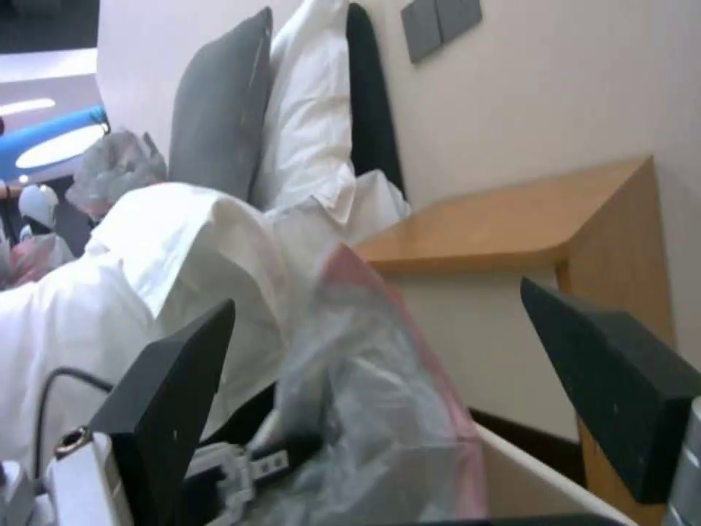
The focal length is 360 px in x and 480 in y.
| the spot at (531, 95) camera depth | 624 millimeters |
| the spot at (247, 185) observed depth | 790 millimeters |
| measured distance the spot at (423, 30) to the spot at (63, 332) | 739 millimeters |
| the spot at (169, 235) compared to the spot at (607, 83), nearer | The spot at (169, 235) |
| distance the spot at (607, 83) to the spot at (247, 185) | 674 millimeters |
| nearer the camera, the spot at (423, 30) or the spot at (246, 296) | The spot at (246, 296) |
